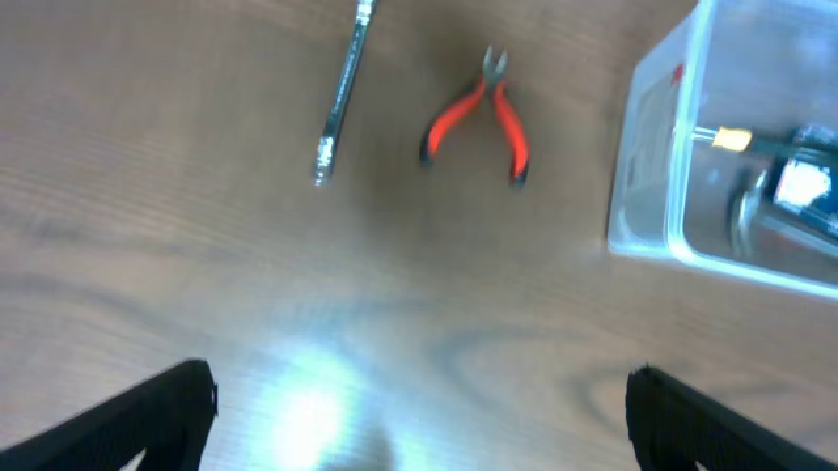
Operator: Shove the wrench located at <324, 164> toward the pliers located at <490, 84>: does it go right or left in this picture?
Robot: Right.
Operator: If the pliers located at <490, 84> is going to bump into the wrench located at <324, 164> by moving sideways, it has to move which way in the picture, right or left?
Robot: Left.
